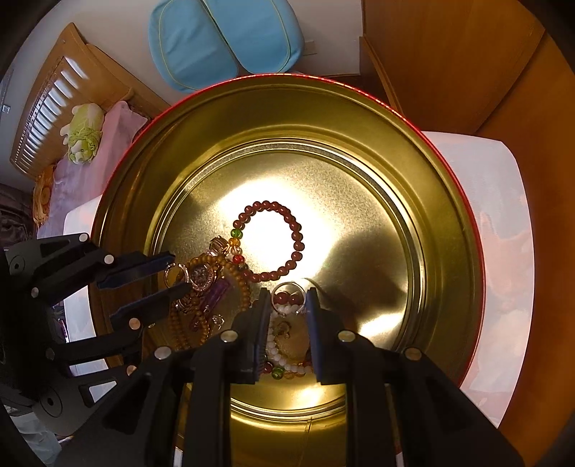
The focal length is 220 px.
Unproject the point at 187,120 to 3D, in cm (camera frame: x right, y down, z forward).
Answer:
(-8.2, -9.4, 14.3)

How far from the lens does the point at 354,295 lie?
140 mm

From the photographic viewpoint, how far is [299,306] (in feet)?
0.484

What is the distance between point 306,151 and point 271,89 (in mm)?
51

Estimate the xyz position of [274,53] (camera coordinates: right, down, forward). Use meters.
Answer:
(-0.047, -0.539, 0.468)

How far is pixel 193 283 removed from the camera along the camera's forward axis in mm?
166

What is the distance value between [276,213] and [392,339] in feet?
0.395

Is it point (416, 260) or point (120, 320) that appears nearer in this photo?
point (120, 320)

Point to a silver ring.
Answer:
(288,285)

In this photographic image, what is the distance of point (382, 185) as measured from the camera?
12.8cm

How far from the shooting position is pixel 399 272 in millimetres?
130

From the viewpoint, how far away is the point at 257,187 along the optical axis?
0.532ft

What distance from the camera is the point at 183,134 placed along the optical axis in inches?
6.02

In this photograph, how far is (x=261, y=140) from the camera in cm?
15.6

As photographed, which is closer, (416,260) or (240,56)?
(416,260)

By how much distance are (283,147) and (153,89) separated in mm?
1235

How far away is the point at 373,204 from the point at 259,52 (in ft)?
2.102

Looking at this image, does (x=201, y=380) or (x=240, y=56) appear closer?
(x=201, y=380)
